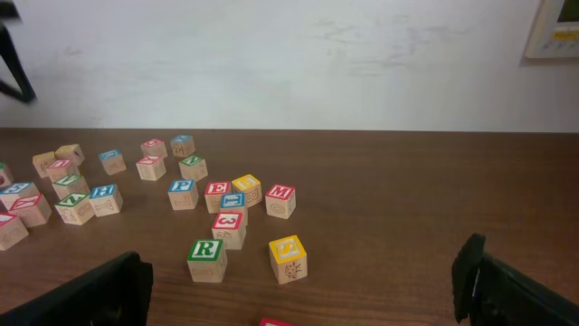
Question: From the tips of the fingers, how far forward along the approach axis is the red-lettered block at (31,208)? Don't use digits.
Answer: Twenty-five centimetres

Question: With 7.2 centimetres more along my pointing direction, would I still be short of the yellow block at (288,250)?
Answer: Yes

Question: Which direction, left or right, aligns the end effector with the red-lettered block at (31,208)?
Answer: Left

